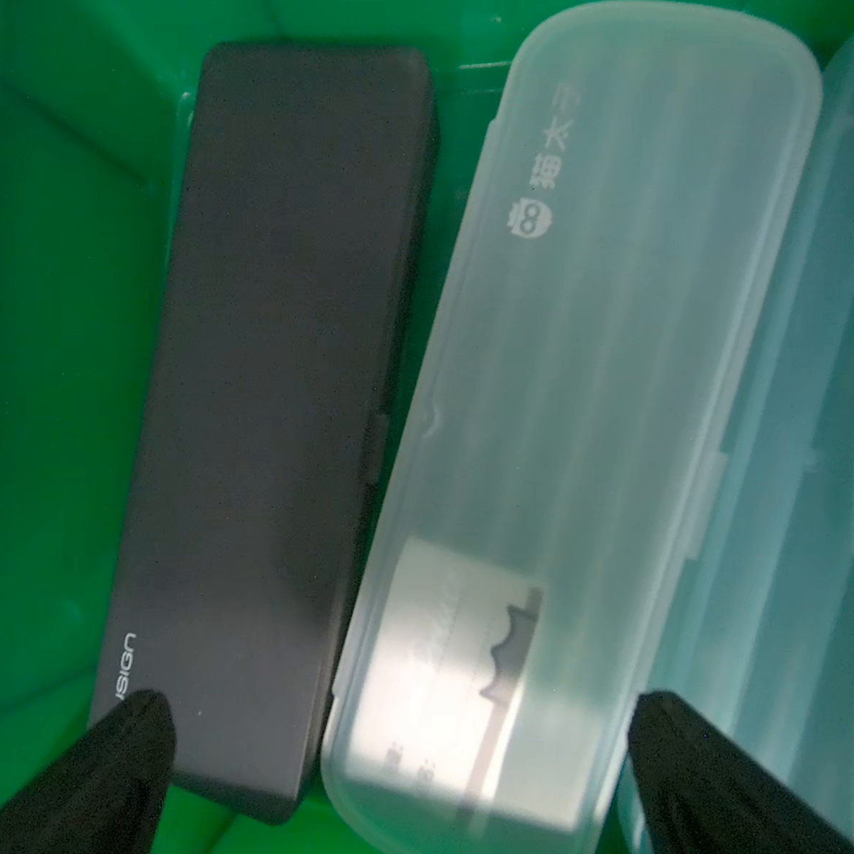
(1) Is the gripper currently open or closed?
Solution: The gripper is open, with its two fingers spread well apart.
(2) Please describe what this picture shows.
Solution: The picture shows a dark, elongated case beside translucent plastic cases in a green container, with two dark gripper fingers visible at the bottom corners.
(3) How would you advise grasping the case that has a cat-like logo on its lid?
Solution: Across its narrow width, gently.
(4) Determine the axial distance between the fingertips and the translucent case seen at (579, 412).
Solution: approx. 0.05 m
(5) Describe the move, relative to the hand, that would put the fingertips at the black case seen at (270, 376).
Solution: left 0.04 m, up 0.04 m, forward 0.06 m
